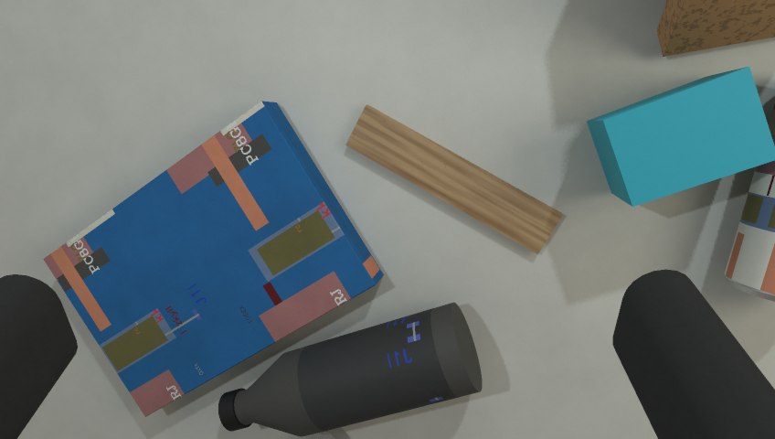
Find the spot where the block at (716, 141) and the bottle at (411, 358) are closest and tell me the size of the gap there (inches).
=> 5 in
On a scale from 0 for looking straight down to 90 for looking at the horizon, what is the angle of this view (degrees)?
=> 15°
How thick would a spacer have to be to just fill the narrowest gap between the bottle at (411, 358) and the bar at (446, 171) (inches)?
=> 2 in
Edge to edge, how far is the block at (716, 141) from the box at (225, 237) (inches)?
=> 7 in
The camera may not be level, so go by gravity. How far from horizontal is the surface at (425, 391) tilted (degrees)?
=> 23°
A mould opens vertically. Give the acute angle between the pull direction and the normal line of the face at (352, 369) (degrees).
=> 30°
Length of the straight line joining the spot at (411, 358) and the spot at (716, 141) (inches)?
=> 9 in
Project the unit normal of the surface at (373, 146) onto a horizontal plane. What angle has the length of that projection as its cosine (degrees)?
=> 90°
